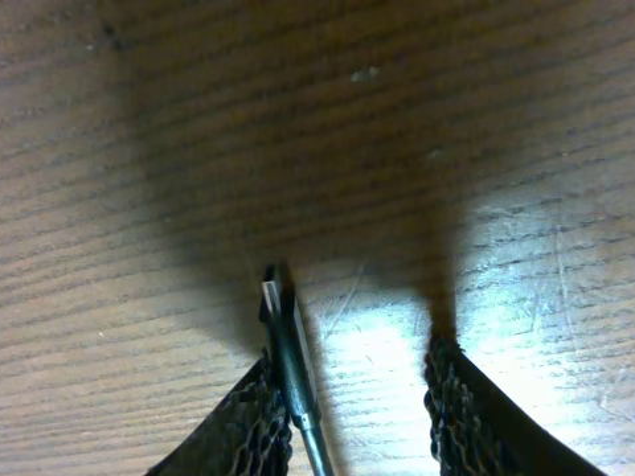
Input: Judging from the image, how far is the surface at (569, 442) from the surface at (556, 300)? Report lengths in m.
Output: ~0.045 m
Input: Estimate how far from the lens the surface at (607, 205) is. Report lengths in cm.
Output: ~7.1 cm
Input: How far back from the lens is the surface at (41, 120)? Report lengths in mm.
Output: ~75 mm
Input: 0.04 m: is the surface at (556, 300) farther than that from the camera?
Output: Yes
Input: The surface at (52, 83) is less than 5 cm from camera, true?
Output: No
